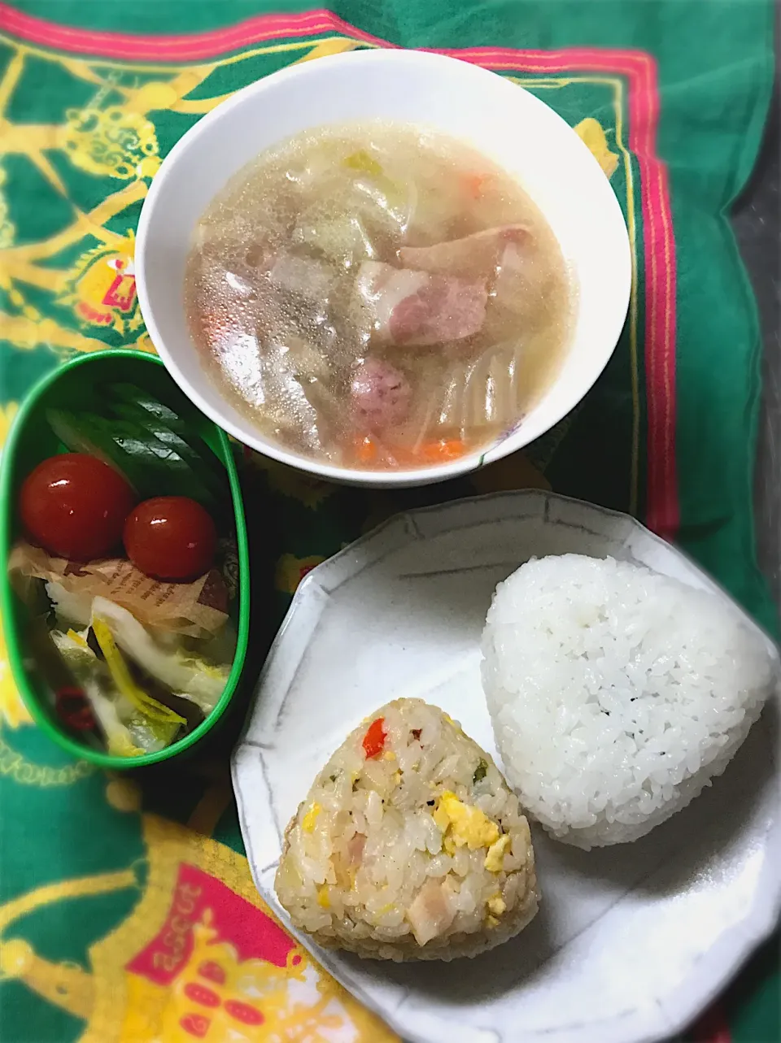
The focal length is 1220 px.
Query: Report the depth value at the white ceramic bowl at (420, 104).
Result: 34.8 centimeters
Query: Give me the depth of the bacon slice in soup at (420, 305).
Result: 34.3 centimeters
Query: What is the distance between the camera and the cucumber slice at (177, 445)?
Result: 37.1 centimeters
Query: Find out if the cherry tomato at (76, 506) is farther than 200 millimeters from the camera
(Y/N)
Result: Y
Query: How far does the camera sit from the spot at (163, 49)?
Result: 41.9 centimeters
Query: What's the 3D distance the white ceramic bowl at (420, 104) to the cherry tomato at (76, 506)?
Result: 15.1 centimeters
